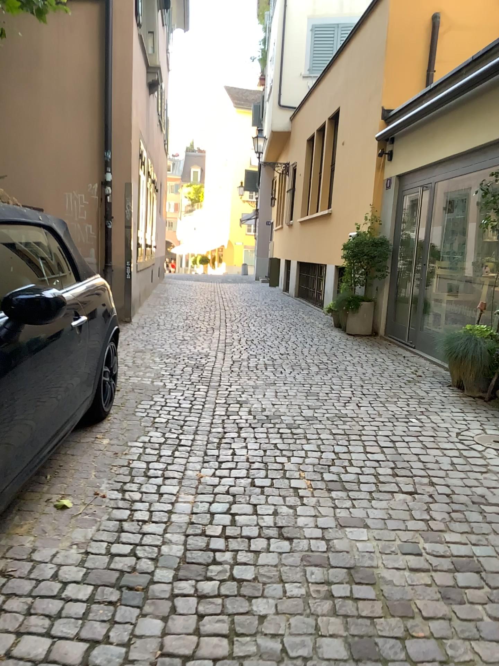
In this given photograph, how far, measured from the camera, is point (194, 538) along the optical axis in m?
2.44

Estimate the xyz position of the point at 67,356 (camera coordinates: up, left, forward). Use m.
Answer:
(-0.15, 0.89, 2.71)

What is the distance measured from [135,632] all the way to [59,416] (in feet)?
3.84

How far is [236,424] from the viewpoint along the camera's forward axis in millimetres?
4020

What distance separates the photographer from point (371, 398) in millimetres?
4723

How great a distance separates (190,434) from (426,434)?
1.63 m

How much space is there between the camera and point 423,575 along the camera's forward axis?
220cm

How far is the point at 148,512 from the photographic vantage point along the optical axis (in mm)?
2648

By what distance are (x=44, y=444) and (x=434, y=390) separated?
11.8ft

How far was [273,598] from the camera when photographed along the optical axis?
6.66 feet

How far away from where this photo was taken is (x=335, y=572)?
2205 millimetres

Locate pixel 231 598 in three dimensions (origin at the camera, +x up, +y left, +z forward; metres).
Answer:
(-1.00, 0.06, 2.02)

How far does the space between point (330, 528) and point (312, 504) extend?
0.78 ft

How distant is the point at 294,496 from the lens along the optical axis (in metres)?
2.87

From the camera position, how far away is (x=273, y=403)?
4.54 metres

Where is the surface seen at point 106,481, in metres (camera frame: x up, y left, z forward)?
(-0.83, 0.76, 2.95)

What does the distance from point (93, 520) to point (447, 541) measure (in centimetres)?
160

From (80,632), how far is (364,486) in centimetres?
167
